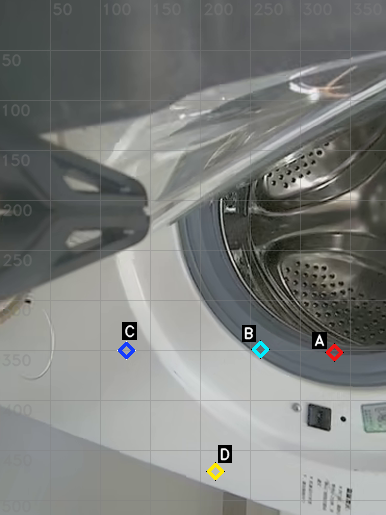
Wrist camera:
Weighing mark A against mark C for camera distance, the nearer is mark A.
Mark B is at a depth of fifty centimetres.
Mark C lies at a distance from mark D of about fifteen centimetres.
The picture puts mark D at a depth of fifty-two centimetres.
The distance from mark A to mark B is seven centimetres.
